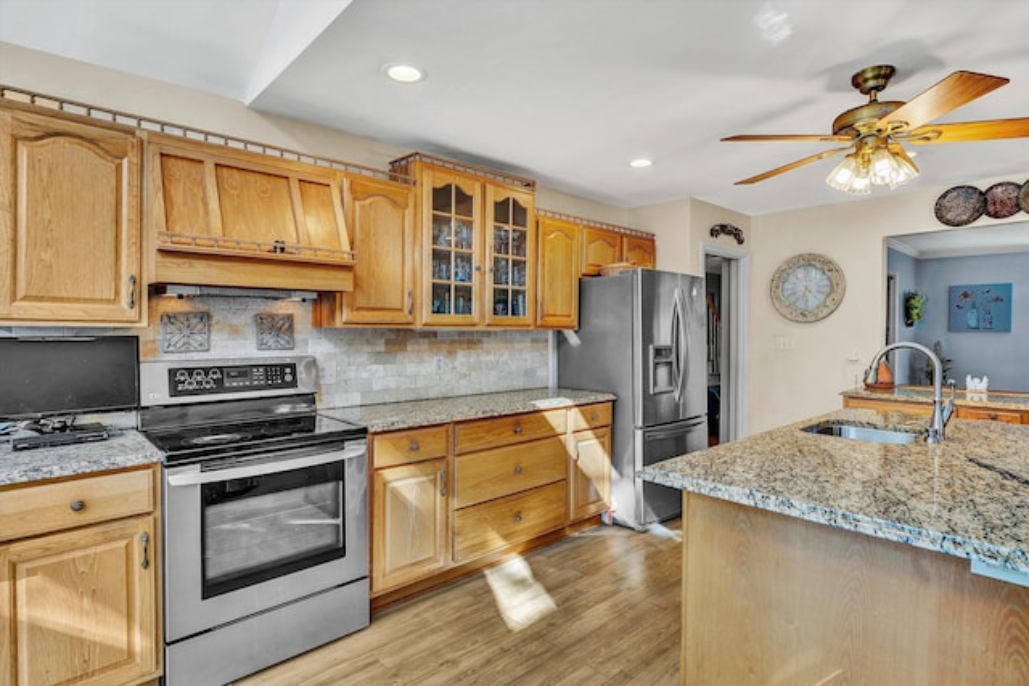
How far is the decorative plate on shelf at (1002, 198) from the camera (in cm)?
366.6
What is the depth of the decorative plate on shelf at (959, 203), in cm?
381.8
